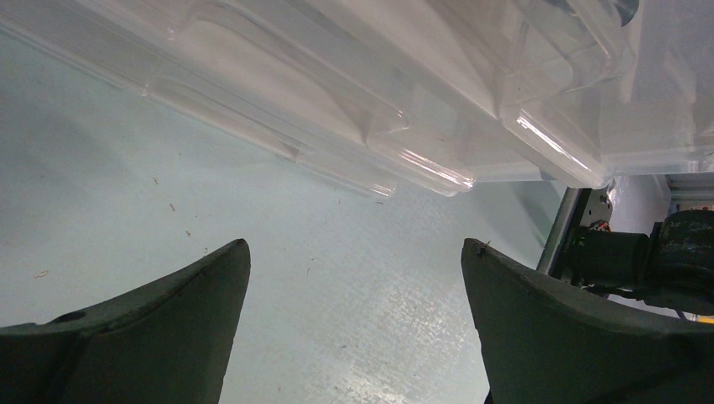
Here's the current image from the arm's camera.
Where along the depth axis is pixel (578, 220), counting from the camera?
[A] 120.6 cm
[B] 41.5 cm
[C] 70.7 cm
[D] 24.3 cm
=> [B] 41.5 cm
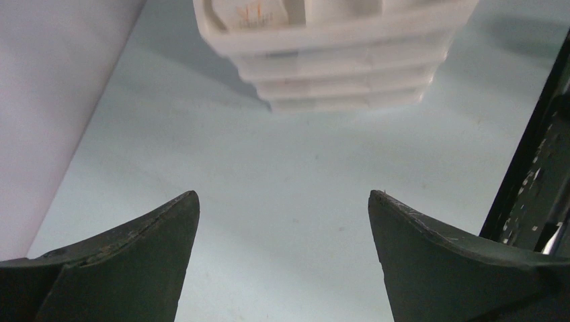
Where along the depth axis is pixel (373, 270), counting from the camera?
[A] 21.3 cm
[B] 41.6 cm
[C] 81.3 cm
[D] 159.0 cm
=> [B] 41.6 cm
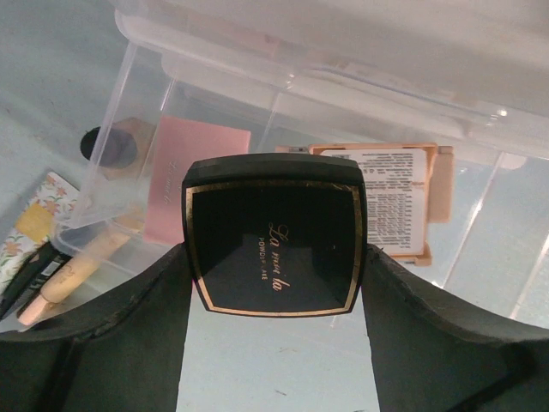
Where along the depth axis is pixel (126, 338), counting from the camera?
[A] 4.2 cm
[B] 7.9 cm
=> [B] 7.9 cm
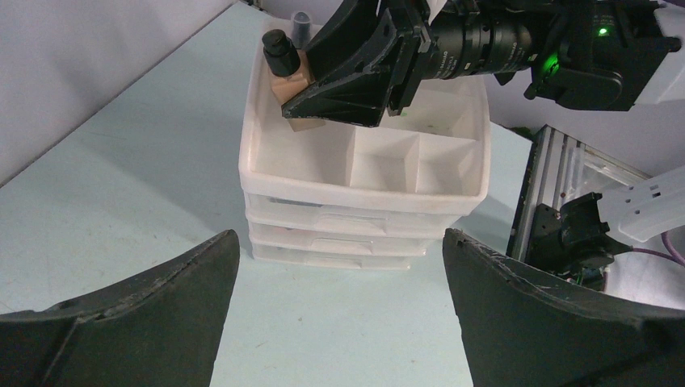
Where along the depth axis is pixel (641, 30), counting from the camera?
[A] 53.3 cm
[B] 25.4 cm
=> [B] 25.4 cm
